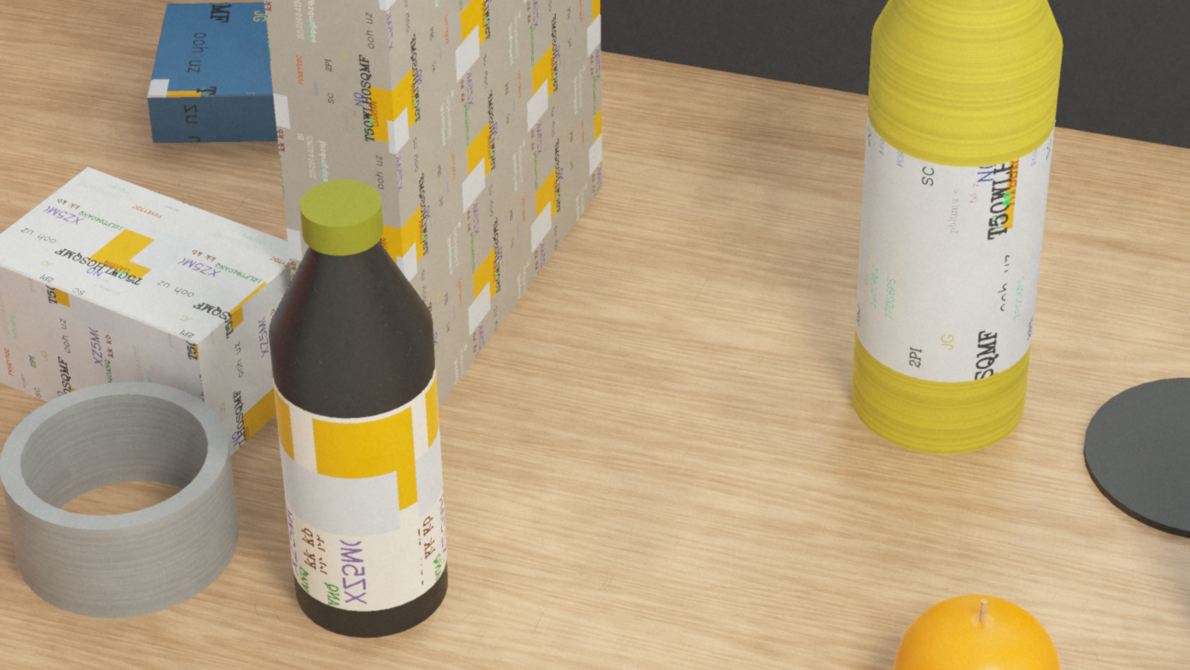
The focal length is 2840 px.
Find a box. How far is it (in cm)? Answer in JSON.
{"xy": [212, 75], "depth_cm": 141.1}
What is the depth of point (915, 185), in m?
1.14
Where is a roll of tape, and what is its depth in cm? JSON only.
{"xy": [129, 545], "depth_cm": 112.5}
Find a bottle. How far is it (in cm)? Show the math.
Position in the image: (358, 424)
Opposite edges: (276, 413), (437, 403)
Span in pixels = sqrt((437 - 276)**2 + (413 - 403)**2) = 161 px
Physical span ~ 6.2 cm
Distance from the camera = focal length * physical span / span in pixels = 2840 * 6.2 / 161 = 109.4 cm
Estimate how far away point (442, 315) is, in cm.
122.6
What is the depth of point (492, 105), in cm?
122.2
